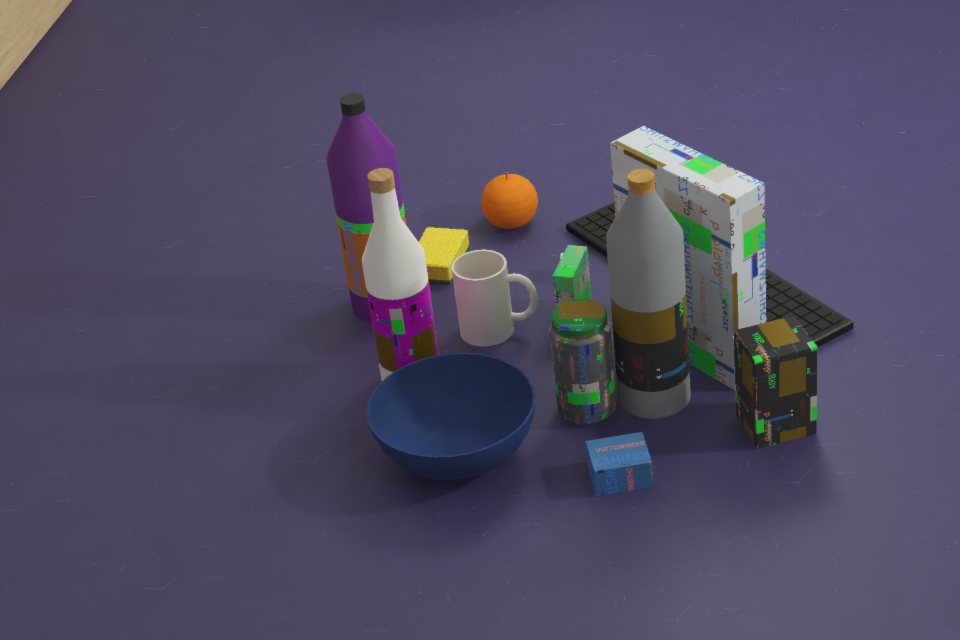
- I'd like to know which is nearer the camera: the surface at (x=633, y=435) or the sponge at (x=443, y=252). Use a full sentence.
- Checking the surface at (x=633, y=435) against the sponge at (x=443, y=252), the one with less depth is the surface at (x=633, y=435).
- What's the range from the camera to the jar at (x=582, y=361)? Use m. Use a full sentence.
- The distance from the camera to the jar at (x=582, y=361) is 2.10 m.
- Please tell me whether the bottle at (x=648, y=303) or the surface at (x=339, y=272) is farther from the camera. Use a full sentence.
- Between the bottle at (x=648, y=303) and the surface at (x=339, y=272), the object deeper in the scene is the surface at (x=339, y=272).
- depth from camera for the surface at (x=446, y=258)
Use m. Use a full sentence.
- The surface at (x=446, y=258) appears at a camera distance of 2.44 m.
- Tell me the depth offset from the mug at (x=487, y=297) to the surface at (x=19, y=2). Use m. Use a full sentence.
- The difference in camera distance, the surface at (x=19, y=2) minus the mug at (x=487, y=297), is 0.86 m.
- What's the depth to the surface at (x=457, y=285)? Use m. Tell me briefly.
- The depth of the surface at (x=457, y=285) is 2.28 m.
